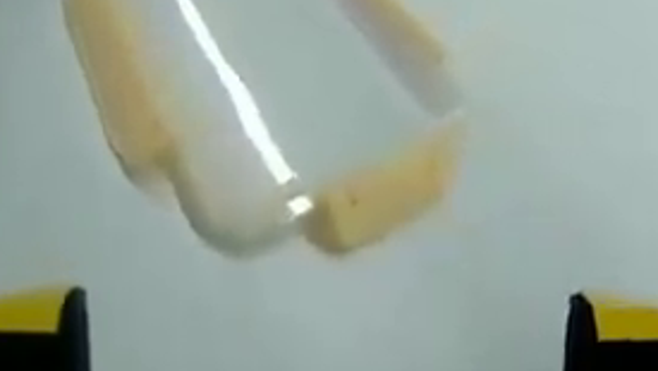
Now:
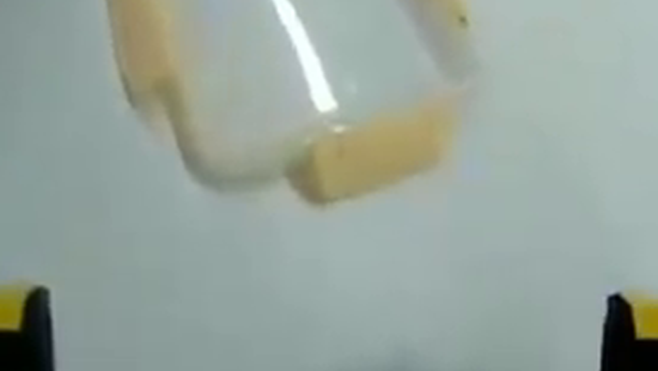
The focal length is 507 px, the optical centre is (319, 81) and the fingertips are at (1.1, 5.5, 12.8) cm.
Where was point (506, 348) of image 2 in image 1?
[529, 367]
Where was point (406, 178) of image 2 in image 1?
[415, 218]
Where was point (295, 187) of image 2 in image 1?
[312, 241]
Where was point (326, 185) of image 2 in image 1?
[343, 234]
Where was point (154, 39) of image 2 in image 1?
[145, 106]
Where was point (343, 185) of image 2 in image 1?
[358, 232]
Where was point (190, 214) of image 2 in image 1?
[204, 278]
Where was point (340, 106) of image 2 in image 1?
[342, 154]
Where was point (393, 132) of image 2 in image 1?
[399, 173]
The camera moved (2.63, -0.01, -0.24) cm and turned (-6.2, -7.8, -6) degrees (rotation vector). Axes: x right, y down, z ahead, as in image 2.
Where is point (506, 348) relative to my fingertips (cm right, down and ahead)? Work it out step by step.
Match in image 1: (529, 367)
Lens distortion: too large to triangulate
Depth ≈ 16.7 cm
Right of the camera ≈ 7.2 cm
Down from the camera ≈ 10.3 cm
From the fingertips = (right, down, depth) - fingertips = (7.2, 10.3, 16.7) - (1.1, 5.5, 12.8) = (6.1, 4.8, 3.9) cm
Would the fingertips close on that exact spot? no
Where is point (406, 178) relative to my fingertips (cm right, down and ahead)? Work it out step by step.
Match in image 1: (415, 218)
Lens distortion: small
Without the rotation = (415, 218) rotated by (6.2, 7.8, 6) degrees = (473, 177)
Shift in x = 473 - 406 = 67 px
Pixels from centre = 473 - 319 = 154 px
Depth = (focal length * move right - pixels from centre * move ahead) / shift = (507 * 2.63 - 154 * (-0.24)) / 67 = (1333.41 - (-36.96)) / 67 = 1370.37 / 67 = 20.5 cm
Right of the camera = (x - centre x) * depth / focal length = (406 - 319) * 20.5 / 507 = 3.5 cm
Down from the camera = (y - centre y) * depth / focal length = (178 - 81) * 20.5 / 507 = 3.9 cm
From the fingertips = (right, down, depth) - fingertips = (3.5, 3.9, 20.5) - (1.1, 5.5, 12.8) = (2.4, -1.6, 7.7) cm
Would the fingertips close on that exact spot? no
